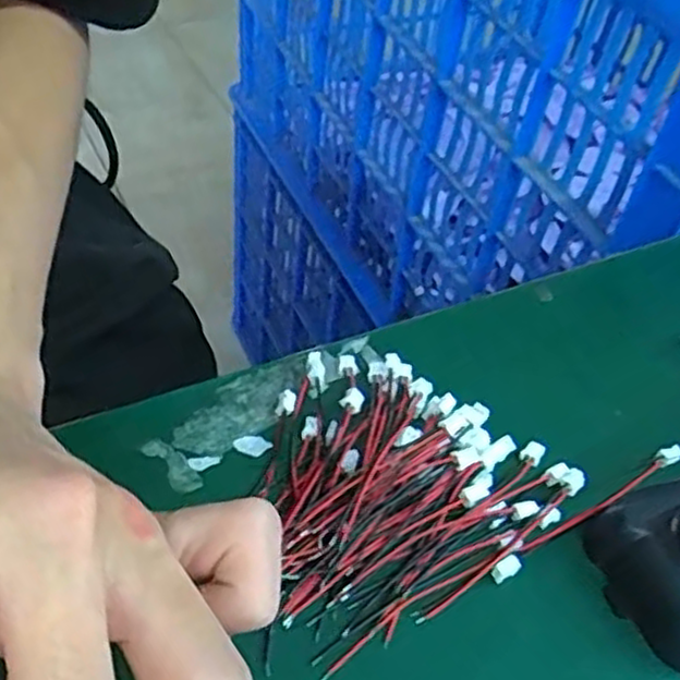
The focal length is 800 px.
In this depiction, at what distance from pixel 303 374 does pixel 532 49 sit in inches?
11.93

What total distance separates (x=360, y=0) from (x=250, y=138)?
336 millimetres

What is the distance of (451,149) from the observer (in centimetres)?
58.0

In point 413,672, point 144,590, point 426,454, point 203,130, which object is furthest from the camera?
point 203,130

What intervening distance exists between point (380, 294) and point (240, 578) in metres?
0.604

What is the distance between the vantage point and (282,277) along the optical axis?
99.4cm

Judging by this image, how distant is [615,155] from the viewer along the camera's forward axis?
438mm

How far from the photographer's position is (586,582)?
0.225 metres

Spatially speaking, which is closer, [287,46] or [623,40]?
[623,40]

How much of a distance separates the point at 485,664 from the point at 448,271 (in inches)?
17.53

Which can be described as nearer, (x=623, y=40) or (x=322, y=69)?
(x=623, y=40)

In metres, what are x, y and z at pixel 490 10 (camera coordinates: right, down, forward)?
(0.093, -0.204, 0.503)

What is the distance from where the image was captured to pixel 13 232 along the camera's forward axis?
0.255 m

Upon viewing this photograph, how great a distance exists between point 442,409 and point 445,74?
1.226 feet

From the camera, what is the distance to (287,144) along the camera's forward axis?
866 millimetres

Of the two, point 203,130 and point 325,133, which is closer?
point 325,133

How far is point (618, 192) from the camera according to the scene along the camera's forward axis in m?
0.447

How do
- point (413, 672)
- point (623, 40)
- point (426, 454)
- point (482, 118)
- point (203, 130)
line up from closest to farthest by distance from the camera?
point (413, 672) → point (426, 454) → point (623, 40) → point (482, 118) → point (203, 130)

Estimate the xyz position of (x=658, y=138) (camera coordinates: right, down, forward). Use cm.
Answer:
(15.9, -10.0, 40.4)

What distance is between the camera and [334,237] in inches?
32.25

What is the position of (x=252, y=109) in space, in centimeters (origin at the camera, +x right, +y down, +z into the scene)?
(-10.0, -26.2, 92.0)

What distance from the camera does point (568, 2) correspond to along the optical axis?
43.8 cm
